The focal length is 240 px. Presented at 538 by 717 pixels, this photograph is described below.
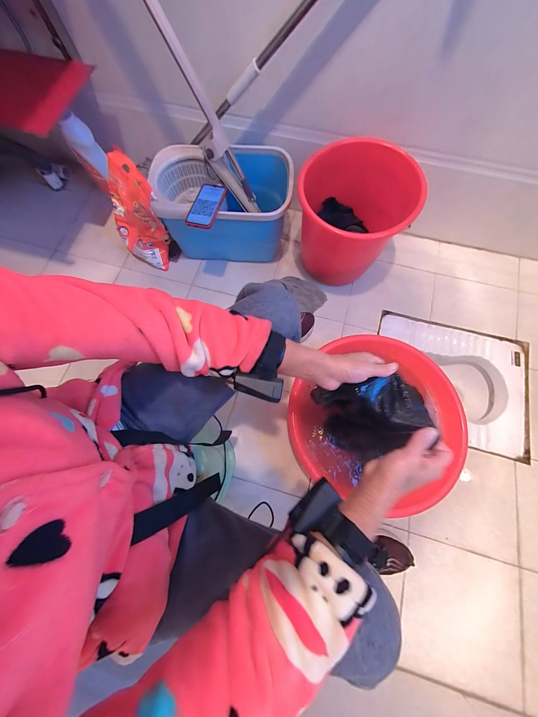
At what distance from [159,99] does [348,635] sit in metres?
1.394

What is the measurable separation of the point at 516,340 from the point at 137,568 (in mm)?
1299

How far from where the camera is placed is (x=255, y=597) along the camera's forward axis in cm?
25.6

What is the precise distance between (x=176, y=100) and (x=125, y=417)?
103.1cm

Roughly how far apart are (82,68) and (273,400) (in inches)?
46.38

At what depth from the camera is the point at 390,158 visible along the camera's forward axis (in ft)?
2.384

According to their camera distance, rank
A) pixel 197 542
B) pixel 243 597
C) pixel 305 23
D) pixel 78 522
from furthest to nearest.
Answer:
1. pixel 305 23
2. pixel 197 542
3. pixel 243 597
4. pixel 78 522

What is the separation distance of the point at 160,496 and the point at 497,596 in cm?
98.9

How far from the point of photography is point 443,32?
1.818 feet

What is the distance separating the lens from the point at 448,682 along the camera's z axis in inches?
24.77

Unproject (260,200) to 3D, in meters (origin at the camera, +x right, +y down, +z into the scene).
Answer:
(-0.037, -0.645, 0.984)

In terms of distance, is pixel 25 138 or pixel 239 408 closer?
pixel 239 408

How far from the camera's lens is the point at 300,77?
2.358 feet

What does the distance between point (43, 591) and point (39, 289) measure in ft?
0.719

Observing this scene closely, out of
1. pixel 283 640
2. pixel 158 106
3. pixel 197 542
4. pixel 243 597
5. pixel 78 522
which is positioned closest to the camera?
pixel 78 522

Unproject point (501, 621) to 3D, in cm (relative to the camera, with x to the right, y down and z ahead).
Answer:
(64.1, 72.6, 66.4)

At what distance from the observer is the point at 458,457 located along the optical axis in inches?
25.05

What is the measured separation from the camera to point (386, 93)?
671mm

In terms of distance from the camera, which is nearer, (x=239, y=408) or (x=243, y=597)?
(x=243, y=597)

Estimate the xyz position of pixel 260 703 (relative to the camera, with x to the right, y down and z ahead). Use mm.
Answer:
(-7, 283, 197)

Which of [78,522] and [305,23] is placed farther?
[305,23]

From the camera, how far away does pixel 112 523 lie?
0.241 m

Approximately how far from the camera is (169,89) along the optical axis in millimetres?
763
